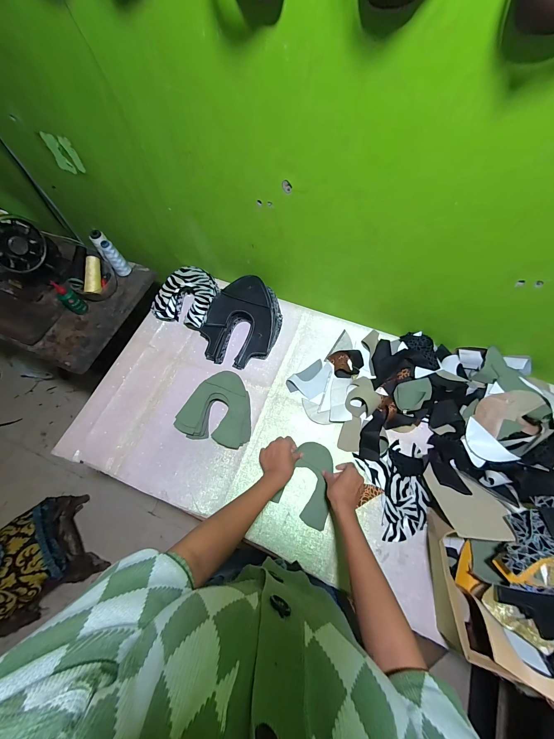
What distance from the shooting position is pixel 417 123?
0.382 meters

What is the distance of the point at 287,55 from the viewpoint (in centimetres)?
37.0

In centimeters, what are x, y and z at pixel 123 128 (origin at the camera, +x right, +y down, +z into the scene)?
(-31.2, -49.0, 56.7)

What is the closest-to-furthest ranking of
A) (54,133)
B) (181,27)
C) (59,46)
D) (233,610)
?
(233,610) < (181,27) < (59,46) < (54,133)

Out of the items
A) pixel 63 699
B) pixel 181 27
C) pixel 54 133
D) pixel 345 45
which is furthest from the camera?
pixel 54 133

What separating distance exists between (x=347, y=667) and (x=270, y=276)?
28.92 inches

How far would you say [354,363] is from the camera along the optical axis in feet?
2.442

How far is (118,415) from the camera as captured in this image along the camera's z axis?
71.1 centimetres

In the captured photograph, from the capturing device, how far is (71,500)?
48.03 inches

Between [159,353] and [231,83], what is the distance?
591 mm

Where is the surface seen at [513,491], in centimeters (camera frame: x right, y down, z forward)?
(47.0, 24.3, 55.4)

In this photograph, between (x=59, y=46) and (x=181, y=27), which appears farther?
(x=59, y=46)

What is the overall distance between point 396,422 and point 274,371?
12.84 inches

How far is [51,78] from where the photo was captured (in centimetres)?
54.6

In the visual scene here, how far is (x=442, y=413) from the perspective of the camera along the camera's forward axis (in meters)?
0.642

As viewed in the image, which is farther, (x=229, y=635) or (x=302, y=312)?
(x=302, y=312)

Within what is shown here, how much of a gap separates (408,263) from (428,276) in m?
0.055

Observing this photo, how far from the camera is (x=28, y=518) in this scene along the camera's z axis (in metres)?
1.009

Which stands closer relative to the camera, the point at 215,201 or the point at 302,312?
the point at 215,201

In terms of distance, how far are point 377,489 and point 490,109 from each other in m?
0.645

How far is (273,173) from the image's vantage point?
0.519m

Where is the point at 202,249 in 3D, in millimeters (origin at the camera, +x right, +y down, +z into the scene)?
(-209, -338, 786)

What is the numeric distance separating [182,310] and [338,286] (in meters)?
0.459
